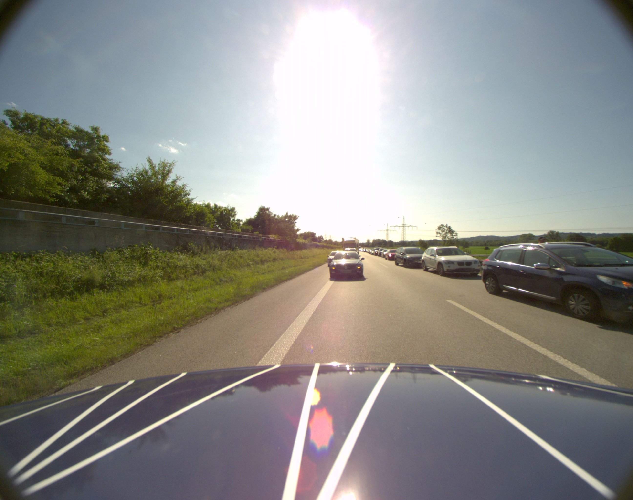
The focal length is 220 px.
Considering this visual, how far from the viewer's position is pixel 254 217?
28.5m

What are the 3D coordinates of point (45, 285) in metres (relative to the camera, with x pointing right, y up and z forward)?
(-6.73, -0.81, 5.49)

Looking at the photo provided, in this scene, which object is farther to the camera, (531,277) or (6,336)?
(531,277)

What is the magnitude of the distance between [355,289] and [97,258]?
9.23 metres

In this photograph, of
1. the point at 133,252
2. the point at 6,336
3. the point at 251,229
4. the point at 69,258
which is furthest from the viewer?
the point at 251,229

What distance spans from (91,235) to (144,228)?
69.3 inches

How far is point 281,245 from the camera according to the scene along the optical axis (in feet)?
88.0

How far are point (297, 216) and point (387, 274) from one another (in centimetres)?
2317

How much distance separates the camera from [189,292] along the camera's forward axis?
8585 mm

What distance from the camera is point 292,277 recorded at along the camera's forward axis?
13644 mm

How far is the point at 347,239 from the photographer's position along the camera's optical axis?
43706mm

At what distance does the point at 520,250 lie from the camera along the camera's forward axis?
20.2ft

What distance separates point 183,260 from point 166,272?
160cm

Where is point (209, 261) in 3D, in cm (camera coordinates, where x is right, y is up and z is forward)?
(-577, -50, 1188)

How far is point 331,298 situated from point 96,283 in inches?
269

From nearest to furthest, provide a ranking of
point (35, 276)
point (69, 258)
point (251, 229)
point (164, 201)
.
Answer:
1. point (35, 276)
2. point (69, 258)
3. point (164, 201)
4. point (251, 229)

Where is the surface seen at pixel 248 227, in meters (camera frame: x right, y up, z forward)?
(-6.86, 2.45, 22.00)

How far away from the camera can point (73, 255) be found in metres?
7.02

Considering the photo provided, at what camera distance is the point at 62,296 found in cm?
564

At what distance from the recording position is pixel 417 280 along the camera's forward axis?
1117 centimetres

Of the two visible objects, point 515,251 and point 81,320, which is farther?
point 515,251

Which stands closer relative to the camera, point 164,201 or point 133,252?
point 133,252

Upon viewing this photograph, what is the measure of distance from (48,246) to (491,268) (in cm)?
1324
